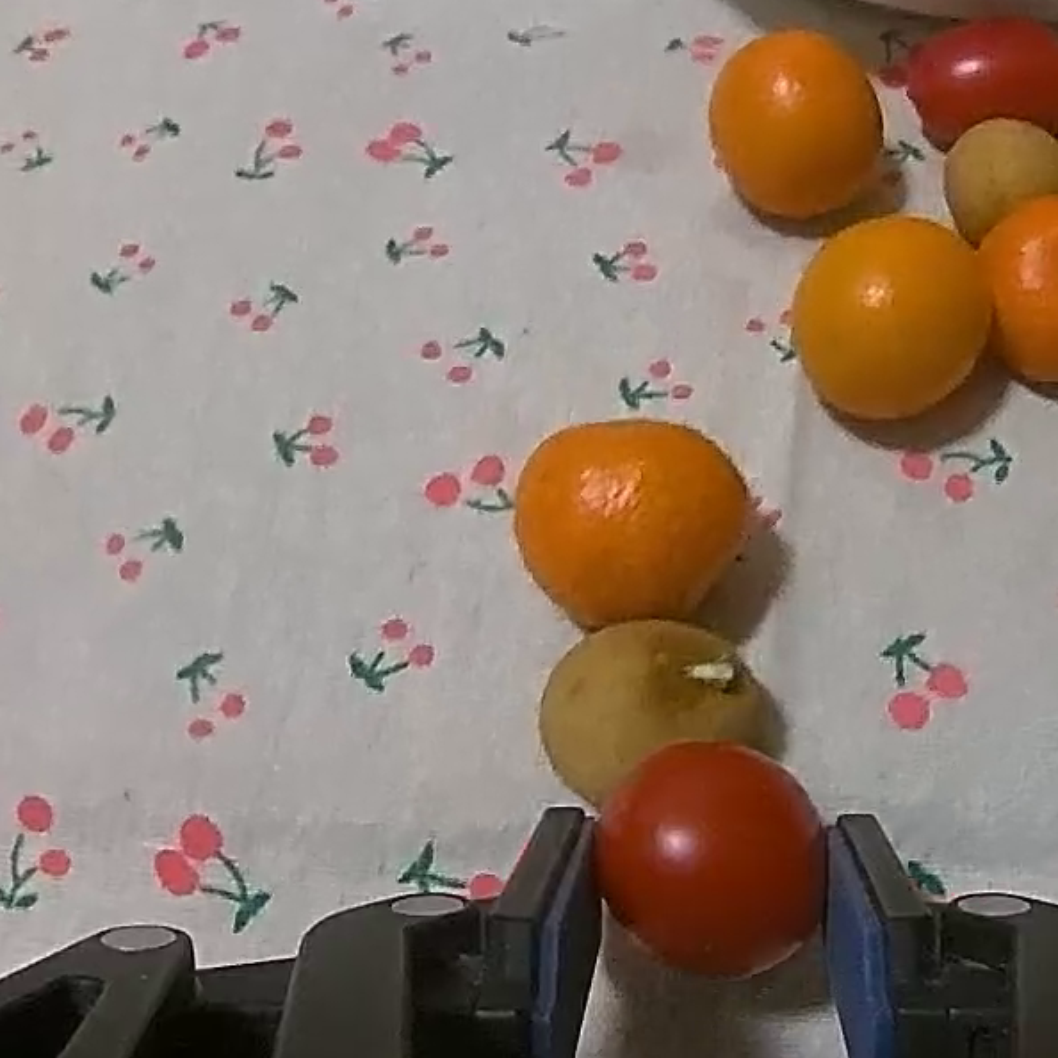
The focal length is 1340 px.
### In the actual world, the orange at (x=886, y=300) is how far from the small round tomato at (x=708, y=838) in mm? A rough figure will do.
About 105 mm

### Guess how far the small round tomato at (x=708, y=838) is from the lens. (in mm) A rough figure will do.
About 141 mm

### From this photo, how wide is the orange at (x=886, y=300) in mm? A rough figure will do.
About 35 mm

